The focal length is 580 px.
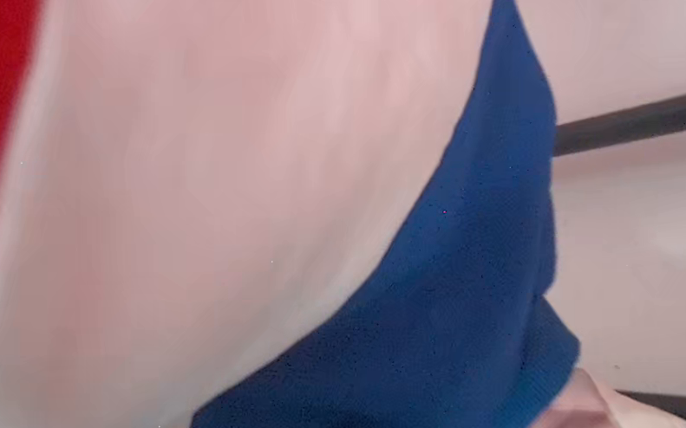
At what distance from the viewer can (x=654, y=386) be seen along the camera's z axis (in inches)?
12.53

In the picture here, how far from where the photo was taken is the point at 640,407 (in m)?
0.207

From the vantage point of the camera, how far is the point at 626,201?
0.371 metres

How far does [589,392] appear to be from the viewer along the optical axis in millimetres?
221
